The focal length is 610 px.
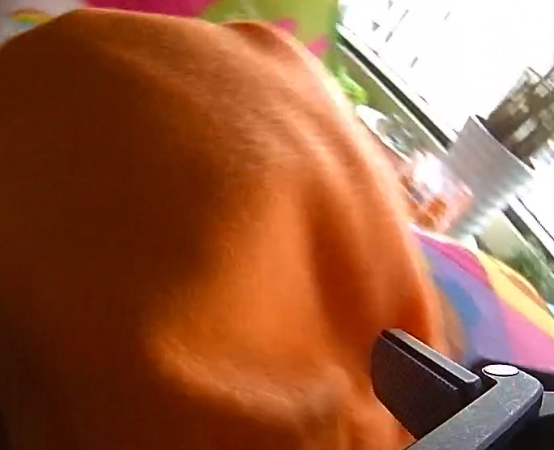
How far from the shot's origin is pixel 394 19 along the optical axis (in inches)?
106.26

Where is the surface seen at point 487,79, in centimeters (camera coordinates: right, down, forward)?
(90.5, -59.1, 241.6)

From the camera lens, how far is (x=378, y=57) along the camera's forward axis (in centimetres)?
272.4

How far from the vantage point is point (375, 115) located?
230.8cm

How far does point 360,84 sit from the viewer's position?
2.572 meters

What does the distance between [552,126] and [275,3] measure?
1476 mm

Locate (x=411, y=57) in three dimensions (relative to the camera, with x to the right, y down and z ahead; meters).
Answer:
(0.631, -0.747, 2.655)

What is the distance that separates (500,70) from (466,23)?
0.267 meters

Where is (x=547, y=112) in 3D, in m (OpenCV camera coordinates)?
(0.855, -0.331, 1.740)

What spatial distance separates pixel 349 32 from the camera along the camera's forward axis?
2.840m

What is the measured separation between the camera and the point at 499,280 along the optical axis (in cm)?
52.5

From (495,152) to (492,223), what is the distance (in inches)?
13.95

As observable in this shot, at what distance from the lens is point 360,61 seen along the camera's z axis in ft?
8.744

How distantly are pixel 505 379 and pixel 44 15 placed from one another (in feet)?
1.488

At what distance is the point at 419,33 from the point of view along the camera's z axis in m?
2.622

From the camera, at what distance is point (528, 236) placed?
2.012m
